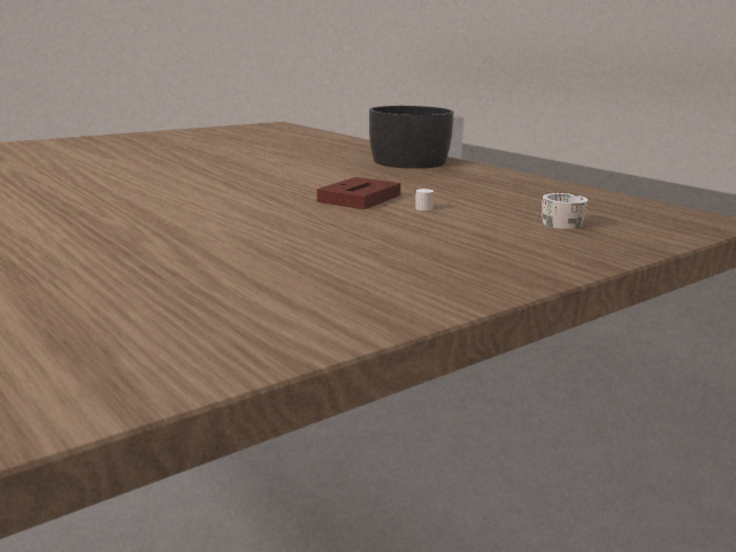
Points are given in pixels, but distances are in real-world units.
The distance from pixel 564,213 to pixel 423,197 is 5.1in.
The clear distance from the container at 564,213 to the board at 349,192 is 6.0in.
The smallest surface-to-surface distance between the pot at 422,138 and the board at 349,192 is 5.1in.
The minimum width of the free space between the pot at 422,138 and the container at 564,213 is 9.7in.
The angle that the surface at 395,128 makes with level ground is 88 deg.
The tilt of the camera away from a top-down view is 71 deg.
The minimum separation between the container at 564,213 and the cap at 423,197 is 4.0in.
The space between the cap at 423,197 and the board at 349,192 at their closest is 1.4in.
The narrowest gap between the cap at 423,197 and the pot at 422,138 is 7.4in.
